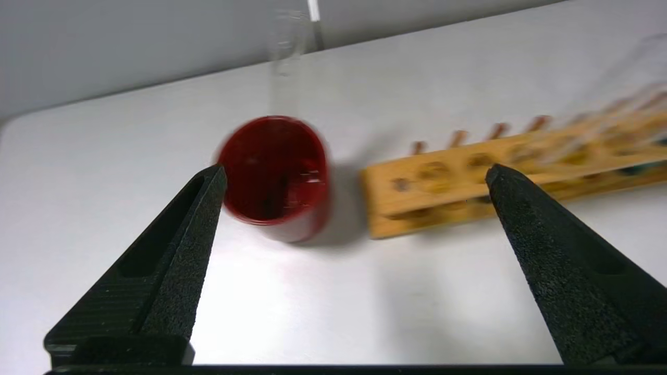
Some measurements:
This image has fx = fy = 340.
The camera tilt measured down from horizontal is 69 degrees.
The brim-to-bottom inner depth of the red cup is 8.6 cm.
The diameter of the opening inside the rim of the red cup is 7.5 cm.
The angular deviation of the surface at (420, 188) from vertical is 85 degrees.
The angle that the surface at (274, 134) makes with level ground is 84 degrees.
